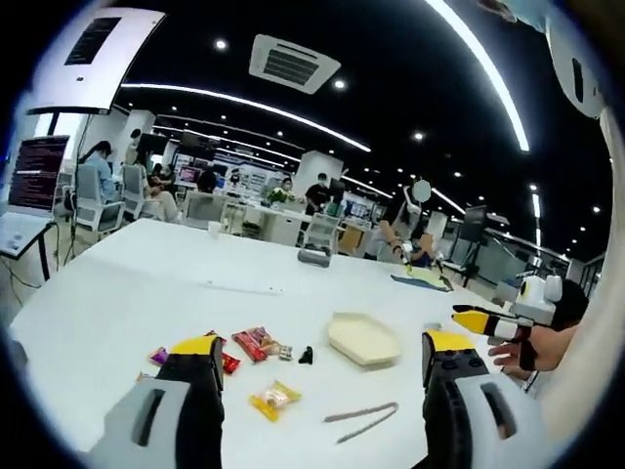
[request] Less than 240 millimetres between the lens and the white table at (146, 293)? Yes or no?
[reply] no
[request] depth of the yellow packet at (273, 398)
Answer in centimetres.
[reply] In this image, the depth of the yellow packet at (273, 398) is roughly 23.5 centimetres.
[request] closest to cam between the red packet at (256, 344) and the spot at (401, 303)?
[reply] In the depth comparison of the red packet at (256, 344) and the spot at (401, 303), the closer one is the red packet at (256, 344).
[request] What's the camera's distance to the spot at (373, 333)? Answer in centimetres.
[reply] The camera is separated from the spot at (373, 333) by 52.2 centimetres.
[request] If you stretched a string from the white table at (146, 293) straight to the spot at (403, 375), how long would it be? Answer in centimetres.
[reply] A straight line from the white table at (146, 293) to the spot at (403, 375) would be 63.3 centimetres long.
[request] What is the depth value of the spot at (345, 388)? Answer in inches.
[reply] In this image, the depth of the spot at (345, 388) is roughly 12.2 inches.
